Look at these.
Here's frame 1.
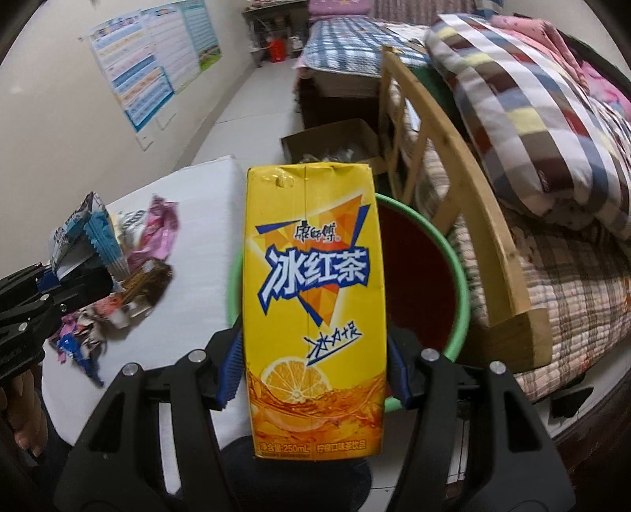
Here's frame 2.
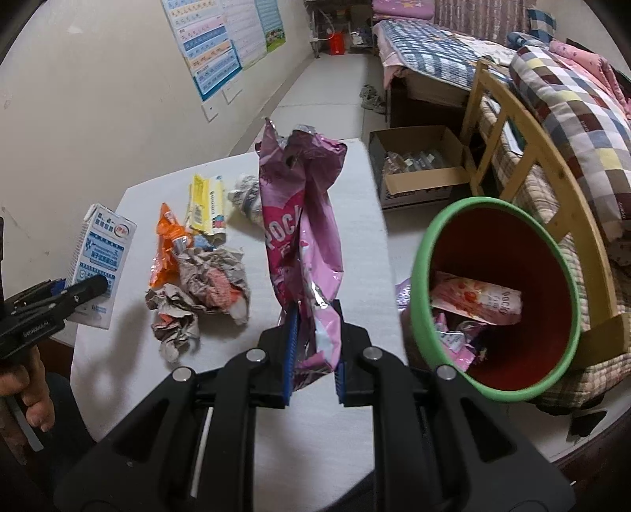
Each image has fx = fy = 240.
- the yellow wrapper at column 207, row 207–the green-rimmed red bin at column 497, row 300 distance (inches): 18
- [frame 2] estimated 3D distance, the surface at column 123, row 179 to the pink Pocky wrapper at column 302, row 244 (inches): 28
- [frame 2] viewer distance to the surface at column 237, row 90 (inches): 39
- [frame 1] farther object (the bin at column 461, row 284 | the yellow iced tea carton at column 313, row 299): bin
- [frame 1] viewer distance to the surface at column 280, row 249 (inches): 4
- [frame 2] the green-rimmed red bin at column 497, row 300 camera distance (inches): 11
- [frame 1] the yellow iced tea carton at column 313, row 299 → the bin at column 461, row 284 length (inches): 7
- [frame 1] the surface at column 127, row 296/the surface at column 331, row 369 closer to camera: surface at column 331, row 369
